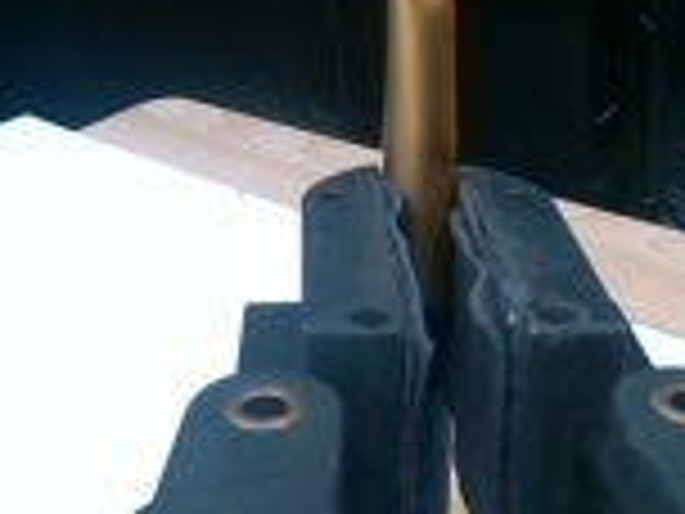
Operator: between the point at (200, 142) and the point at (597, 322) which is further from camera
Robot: the point at (200, 142)
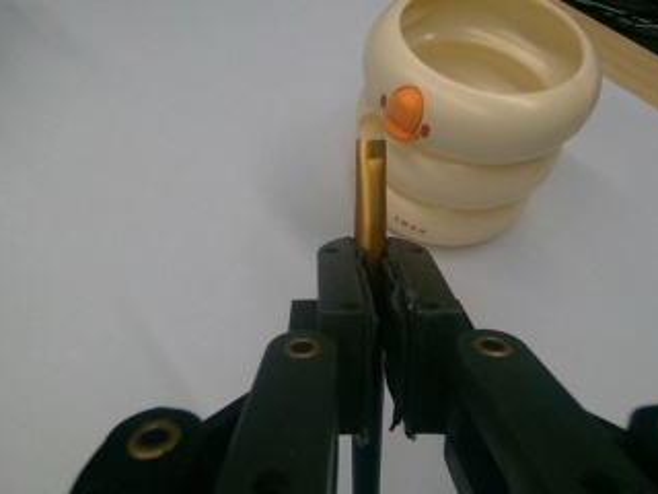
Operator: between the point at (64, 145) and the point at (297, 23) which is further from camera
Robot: the point at (297, 23)
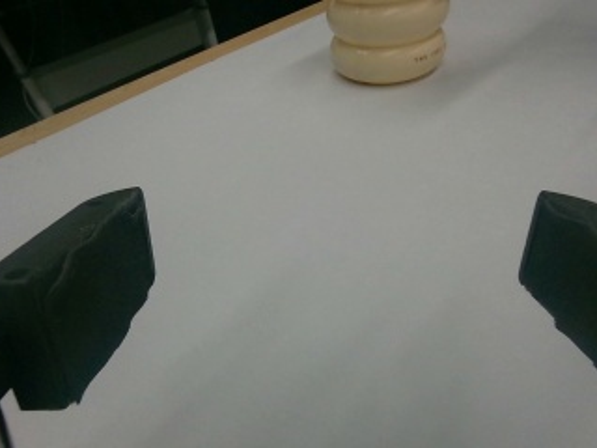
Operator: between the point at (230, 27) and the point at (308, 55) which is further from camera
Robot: the point at (230, 27)
